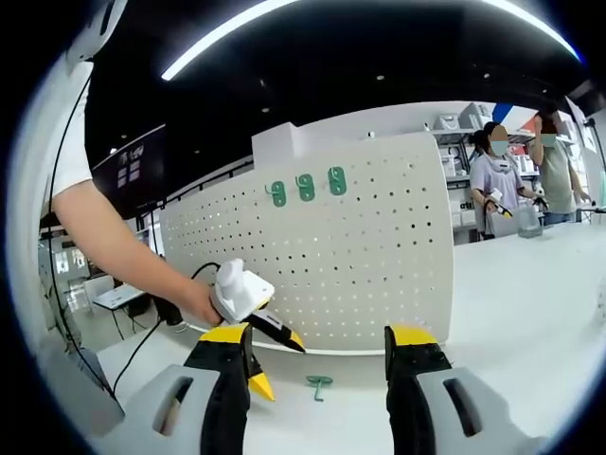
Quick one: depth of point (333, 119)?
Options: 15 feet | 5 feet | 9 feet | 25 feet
9 feet
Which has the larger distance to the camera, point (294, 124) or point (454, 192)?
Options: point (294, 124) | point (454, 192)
point (294, 124)
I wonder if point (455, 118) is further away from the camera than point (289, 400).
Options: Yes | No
Yes
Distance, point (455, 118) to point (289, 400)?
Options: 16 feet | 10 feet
10 feet
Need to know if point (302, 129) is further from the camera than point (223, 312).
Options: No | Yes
Yes
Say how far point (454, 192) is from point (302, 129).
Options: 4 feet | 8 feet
8 feet
